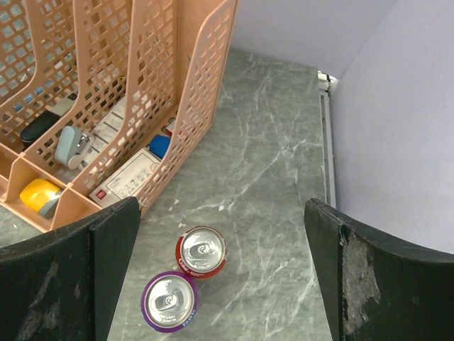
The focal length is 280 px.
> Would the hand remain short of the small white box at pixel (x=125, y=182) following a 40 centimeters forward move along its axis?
no
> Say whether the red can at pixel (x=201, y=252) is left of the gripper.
yes
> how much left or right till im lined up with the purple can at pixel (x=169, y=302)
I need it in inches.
2.6 inches left.
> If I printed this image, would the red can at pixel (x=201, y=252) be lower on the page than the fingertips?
Yes.
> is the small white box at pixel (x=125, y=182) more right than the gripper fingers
no
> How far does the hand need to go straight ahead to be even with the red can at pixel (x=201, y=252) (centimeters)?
That'd be 5.3 centimeters.
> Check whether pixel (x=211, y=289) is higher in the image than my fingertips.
No.
